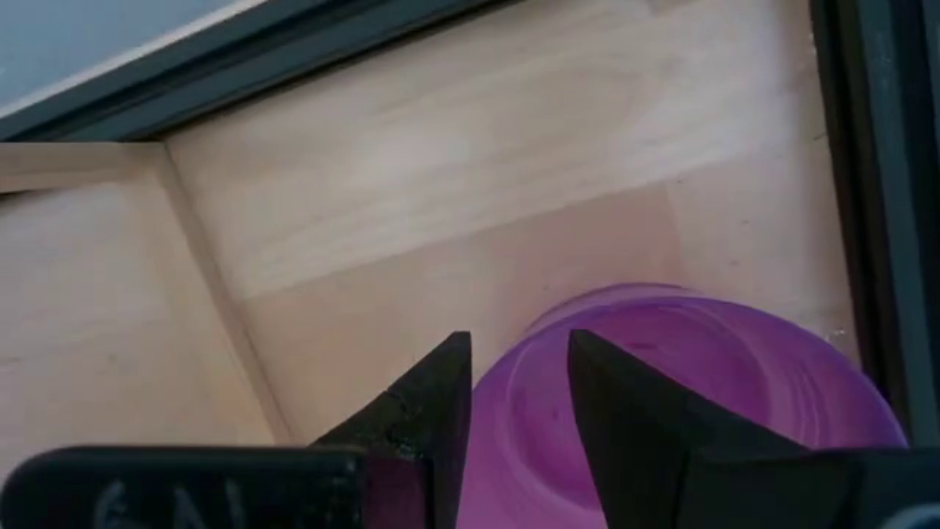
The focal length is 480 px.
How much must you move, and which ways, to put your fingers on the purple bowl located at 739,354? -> 7.5 cm right, 2.3 cm down, 3.5 cm forward
